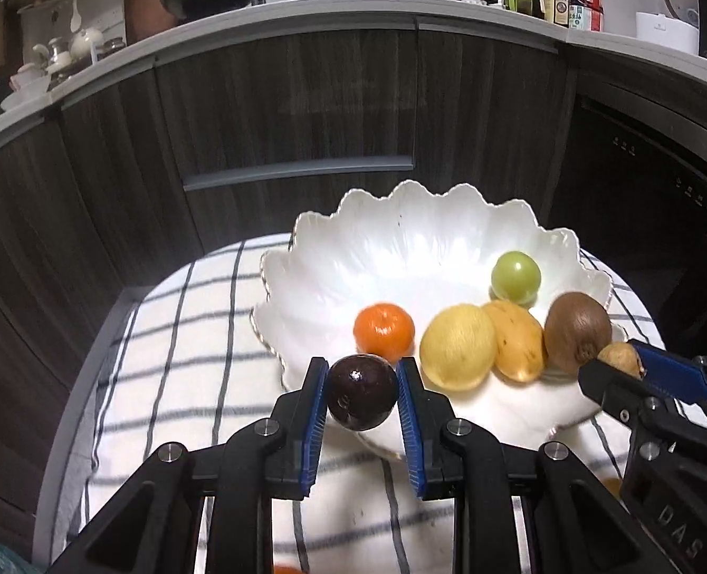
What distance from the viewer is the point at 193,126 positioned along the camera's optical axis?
0.627m

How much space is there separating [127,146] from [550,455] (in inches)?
36.82

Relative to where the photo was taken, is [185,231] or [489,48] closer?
[489,48]

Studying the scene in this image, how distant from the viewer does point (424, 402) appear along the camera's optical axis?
8.9cm

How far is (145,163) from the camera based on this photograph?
0.667 metres

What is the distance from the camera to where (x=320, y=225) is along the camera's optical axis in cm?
29.8

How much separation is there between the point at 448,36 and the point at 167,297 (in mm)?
702

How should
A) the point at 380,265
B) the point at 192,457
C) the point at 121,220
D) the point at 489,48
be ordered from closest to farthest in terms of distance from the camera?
1. the point at 192,457
2. the point at 380,265
3. the point at 489,48
4. the point at 121,220

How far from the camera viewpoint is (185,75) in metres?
0.539

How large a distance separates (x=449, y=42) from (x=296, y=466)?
29.64 inches

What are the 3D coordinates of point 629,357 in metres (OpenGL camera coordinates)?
(0.119, -0.031, -0.101)

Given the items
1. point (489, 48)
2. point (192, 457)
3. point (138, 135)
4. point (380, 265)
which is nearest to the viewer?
point (192, 457)

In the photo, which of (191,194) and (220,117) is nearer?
(220,117)

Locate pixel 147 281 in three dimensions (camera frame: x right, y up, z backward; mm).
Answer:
(-692, 18, -933)

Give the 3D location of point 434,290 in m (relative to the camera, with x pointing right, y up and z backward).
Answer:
(0.078, -0.004, -0.305)

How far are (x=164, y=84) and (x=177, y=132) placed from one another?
5.12 inches

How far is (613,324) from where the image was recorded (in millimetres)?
183

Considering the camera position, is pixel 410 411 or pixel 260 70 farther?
pixel 260 70

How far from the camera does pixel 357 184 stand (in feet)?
2.485

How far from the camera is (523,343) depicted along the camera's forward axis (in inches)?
8.10

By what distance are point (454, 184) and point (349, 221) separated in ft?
1.802

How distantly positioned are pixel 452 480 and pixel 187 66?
0.807 meters

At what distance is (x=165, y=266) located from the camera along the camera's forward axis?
2.952 ft
